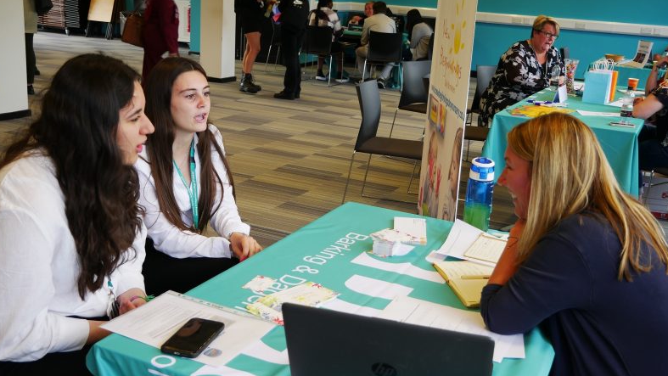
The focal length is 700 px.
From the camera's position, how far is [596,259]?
1453 mm

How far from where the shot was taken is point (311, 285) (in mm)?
1740

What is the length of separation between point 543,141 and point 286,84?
719cm

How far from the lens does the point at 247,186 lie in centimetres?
494

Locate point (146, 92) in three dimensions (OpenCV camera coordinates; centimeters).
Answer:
(-66, -33, 245)

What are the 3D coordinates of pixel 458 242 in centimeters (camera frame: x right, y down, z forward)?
(37, 16, 211)

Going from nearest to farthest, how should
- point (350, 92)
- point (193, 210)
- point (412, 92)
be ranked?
point (193, 210)
point (412, 92)
point (350, 92)

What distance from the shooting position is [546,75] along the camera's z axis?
18.3 feet

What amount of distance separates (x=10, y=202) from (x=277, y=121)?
19.0 feet

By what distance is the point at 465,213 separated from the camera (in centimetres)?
257

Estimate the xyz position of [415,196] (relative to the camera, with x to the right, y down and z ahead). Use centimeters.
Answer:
(58, 6, 503)

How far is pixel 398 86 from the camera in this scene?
411 inches

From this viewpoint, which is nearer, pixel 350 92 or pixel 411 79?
pixel 411 79

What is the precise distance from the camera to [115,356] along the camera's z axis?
54.7 inches

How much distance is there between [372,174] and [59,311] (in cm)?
399

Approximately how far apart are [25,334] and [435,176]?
2318mm

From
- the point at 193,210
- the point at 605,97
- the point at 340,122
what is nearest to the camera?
the point at 193,210

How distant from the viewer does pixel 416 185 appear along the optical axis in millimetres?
5353

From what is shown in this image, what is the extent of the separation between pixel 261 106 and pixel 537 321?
6.72 metres

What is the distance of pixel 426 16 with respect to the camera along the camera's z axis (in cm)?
1209

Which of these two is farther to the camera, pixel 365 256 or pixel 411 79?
pixel 411 79

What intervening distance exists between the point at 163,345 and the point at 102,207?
0.41 metres

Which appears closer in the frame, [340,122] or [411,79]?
[411,79]
